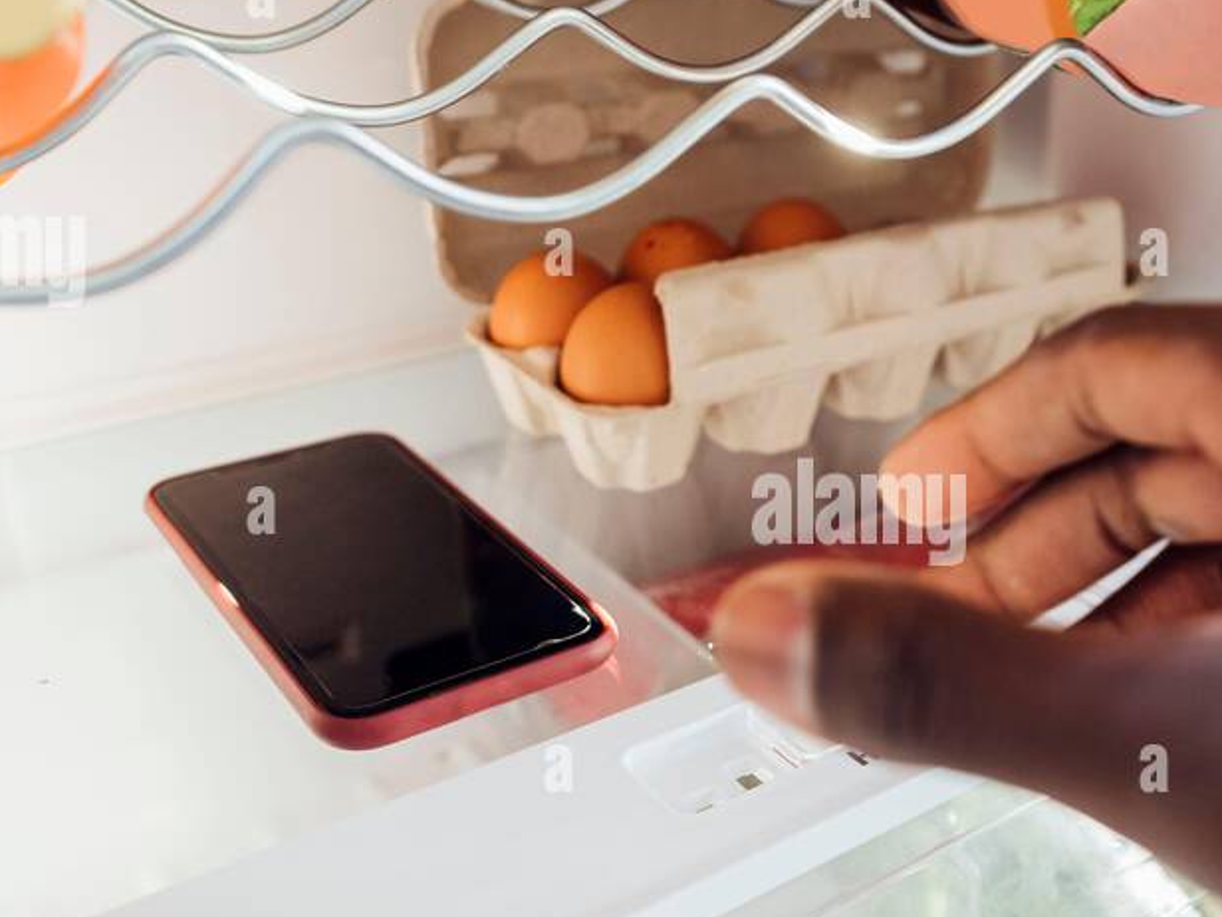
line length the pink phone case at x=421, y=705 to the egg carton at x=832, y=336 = 19.4 cm
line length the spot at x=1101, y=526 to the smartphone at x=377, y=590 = 21.8 cm
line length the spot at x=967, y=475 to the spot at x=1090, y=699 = 8.9 cm
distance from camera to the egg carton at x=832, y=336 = 58.1 cm
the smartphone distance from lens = 50.7 cm
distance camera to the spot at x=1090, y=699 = 33.2 cm
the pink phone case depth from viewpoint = 46.6 cm
